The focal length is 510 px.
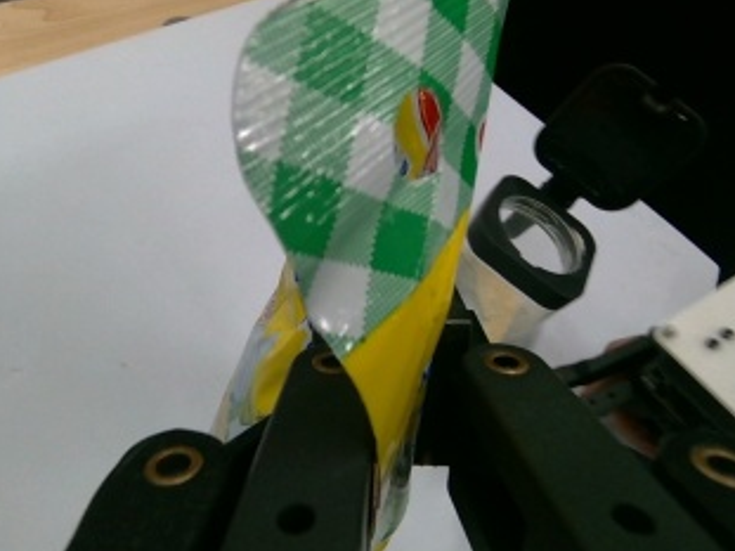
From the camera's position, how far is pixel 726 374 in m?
0.208

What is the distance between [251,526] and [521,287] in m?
0.263

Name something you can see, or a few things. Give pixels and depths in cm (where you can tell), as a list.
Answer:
- white tabletop (12, 263): 24.6 cm
- pouch film (372, 228)

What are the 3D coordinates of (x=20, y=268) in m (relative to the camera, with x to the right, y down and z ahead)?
(-0.175, -0.004, 0.246)

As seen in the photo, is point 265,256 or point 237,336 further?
point 265,256

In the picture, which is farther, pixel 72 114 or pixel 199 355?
pixel 72 114

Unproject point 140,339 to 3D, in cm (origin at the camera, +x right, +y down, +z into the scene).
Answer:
(-11.6, 3.3, 25.5)

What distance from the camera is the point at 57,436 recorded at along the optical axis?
0.709 ft

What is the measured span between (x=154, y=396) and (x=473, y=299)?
191 mm

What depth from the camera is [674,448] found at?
6.1cm

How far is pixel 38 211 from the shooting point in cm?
26.6

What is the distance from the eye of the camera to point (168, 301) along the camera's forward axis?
10.73 inches

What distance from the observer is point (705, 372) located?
21.1cm

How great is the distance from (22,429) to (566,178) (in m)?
0.326

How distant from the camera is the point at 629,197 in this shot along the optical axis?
321 mm

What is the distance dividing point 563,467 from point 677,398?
0.239 m

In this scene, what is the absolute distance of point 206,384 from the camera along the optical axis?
258 mm

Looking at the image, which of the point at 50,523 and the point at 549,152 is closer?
the point at 50,523
